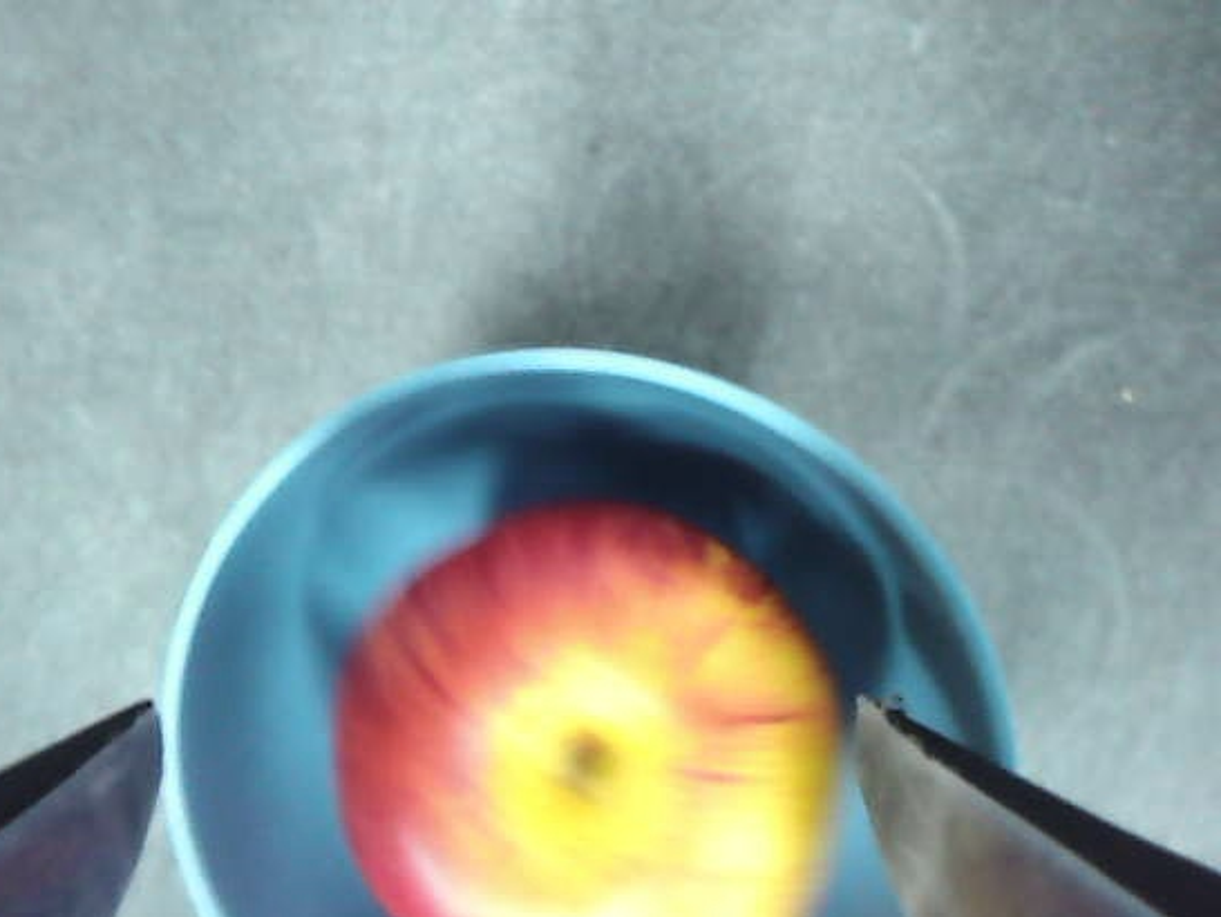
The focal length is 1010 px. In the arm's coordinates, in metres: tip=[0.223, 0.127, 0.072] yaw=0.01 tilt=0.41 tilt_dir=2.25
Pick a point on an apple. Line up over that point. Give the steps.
Apple: at (591, 759)
Going straight down, the gripper lands at: (522, 728)
Gap right in the image ≈ 0.009 m
Gap up in the image ≈ -0.003 m
Image right, in the arm's axes = (cos(yaw), sin(yaw)) = (cos(0.01), sin(0.01)) = (1.000, 0.010)
Image up, in the arm's axes = (-sin(yaw), cos(yaw)) = (-0.010, 1.000)
Move = gap right × image right + gap up × image up = 0.009 × (1.000, 0.010) + (-0.003) × (-0.010, 1.000) = (0.009, -0.003) m
Goal = tip + move = (0.223, 0.127) + (0.009, -0.003) = (0.232, 0.124) m
Length of the move = √(0.009² + (-0.003)²) = 0.009 m
Lined up before the move (within 0.02 m)? 0.009 < 0.02, so yes
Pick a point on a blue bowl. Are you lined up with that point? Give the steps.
Blue bowl: at (251, 672)
Going straight down, the gripper lands at: (522, 728)
Gap right in the image ≈ -0.052 m
Gap up in the image ≈ 0.002 m
Image right, in the arm's axes = (cos(yaw), sin(yaw)) = (cos(0.01), sin(0.01)) = (1.000, 0.010)
Image up, in the arm's axes = (-sin(yaw), cos(yaw)) = (-0.010, 1.000)
Move = gap right × image right + gap up × image up = -0.052 × (1.000, 0.010) + 0.002 × (-0.010, 1.000) = (-0.052, 0.001) m
Goal = tip + move = (0.223, 0.127) + (-0.052, 0.001) = (0.171, 0.128) m
Length of the move = √((-0.052)² + 0.001²) = 0.052 m
Lined up (within 0.02 m)? 0.052 ≥ 0.02, so no
